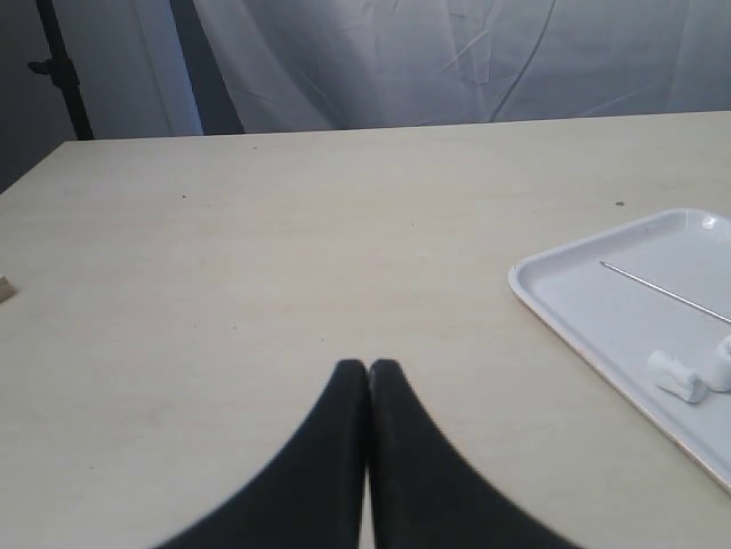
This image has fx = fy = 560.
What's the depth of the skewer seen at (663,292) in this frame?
Depth: 0.388m.
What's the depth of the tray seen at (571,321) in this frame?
Depth: 0.371m.
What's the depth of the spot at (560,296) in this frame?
Depth: 0.392m.
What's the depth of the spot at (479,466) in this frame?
Depth: 0.290m.
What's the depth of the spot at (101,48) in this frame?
Depth: 0.942m.
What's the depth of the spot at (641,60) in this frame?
Depth: 0.733m.
